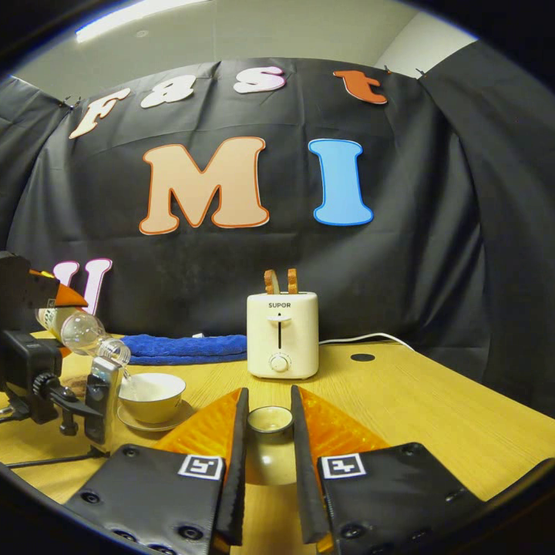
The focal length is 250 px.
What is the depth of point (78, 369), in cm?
37.6
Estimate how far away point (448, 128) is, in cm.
52.2
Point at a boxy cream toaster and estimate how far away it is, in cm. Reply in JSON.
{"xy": [283, 335], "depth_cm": 41.0}
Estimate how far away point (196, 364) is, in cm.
50.5
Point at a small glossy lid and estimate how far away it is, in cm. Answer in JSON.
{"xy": [270, 419], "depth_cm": 11.8}
